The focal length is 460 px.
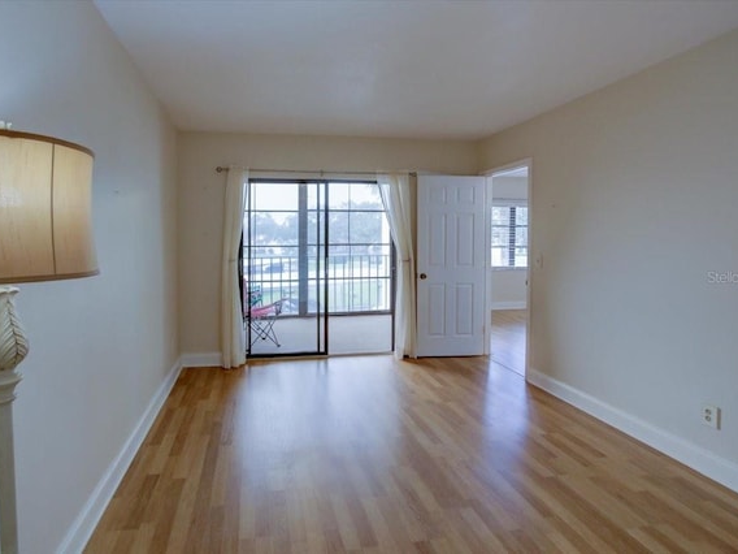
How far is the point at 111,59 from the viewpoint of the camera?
2.51m

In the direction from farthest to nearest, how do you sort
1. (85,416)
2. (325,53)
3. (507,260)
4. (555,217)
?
(507,260) > (555,217) > (325,53) > (85,416)

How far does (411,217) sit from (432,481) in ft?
10.8

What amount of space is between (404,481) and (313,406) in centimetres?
134

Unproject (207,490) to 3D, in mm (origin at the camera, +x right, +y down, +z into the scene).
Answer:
(-868, 1145, 2453)

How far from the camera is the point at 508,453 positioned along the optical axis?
297cm

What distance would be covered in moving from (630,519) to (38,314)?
8.94ft

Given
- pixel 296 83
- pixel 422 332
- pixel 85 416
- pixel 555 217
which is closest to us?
pixel 85 416

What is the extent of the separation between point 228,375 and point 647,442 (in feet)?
11.9

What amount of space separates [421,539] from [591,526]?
32.4 inches

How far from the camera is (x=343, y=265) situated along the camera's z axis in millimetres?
6071

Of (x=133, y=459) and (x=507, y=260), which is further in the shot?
(x=507, y=260)

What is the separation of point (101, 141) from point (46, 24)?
0.68 meters

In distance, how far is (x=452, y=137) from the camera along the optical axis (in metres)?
5.26

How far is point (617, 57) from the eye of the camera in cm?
298

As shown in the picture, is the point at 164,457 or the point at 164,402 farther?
the point at 164,402

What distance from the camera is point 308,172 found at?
202 inches

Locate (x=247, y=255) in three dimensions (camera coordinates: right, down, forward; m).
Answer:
(-1.36, -0.24, 5.14)

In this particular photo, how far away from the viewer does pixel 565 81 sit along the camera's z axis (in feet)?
11.2

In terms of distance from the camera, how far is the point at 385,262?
640 centimetres

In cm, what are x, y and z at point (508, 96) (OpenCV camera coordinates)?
(113, -147, 379)

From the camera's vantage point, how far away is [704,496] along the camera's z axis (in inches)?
98.7
